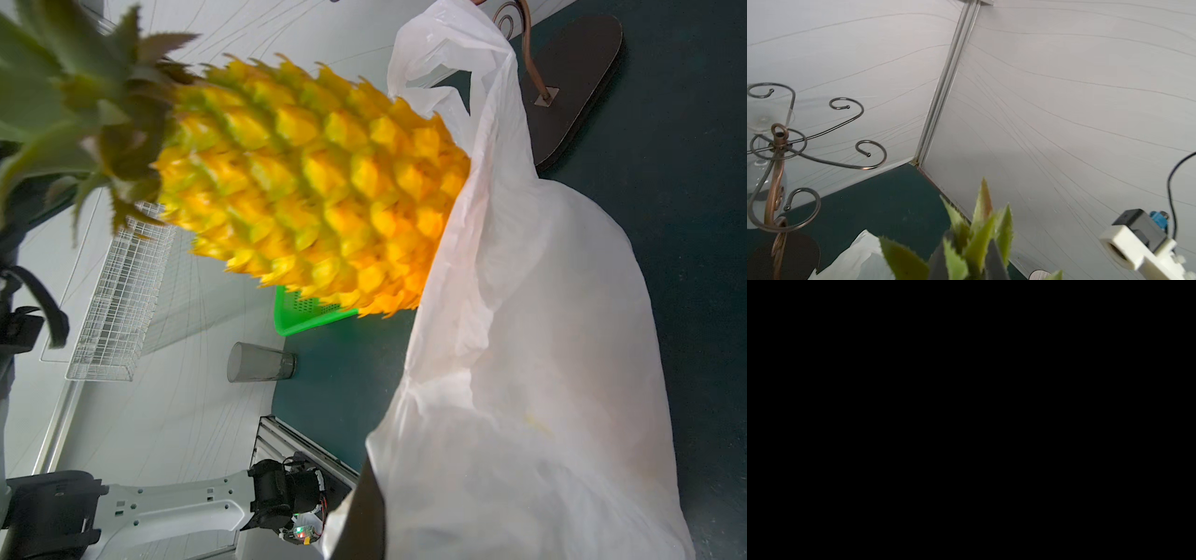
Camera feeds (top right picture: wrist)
Can you measure the spot at pixel [1129, 29] to the scrolled metal hook stand at [775, 142]? Answer: ~62.8 cm
Does the scrolled metal hook stand at [775, 142] sit beyond the 60 cm mark from the camera? Write 1 for yes and 0 for no. Answer: 0
In this picture, how far from the camera is the spot at pixel [1114, 197]? Answer: ~56.7 cm
How far do you reckon the spot at pixel [822, 188] is from the spot at pixel [1114, 197]? Answer: ~70.0 cm
Which lies at a shorter distance from the camera: the spot at pixel [1122, 254] or the spot at pixel [988, 21]? Answer: The spot at pixel [1122, 254]
